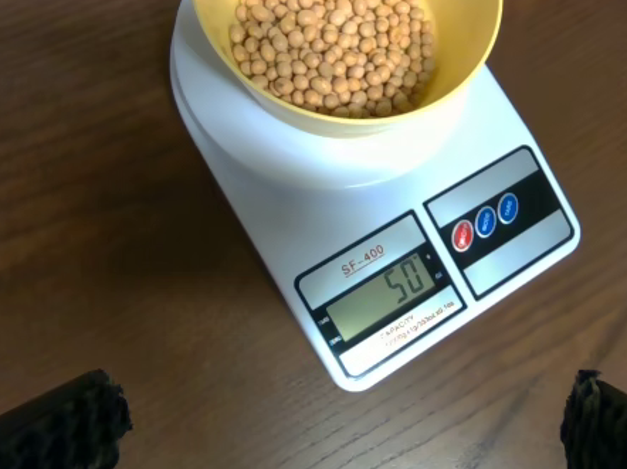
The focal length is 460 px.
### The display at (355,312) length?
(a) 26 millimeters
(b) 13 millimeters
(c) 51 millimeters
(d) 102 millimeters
c

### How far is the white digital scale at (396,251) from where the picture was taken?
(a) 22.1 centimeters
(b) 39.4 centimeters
a

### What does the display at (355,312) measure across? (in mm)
18 millimeters

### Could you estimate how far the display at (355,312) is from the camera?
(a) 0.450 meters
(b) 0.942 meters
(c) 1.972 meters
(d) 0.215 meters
d

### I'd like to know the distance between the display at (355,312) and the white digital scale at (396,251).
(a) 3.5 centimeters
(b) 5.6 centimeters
a

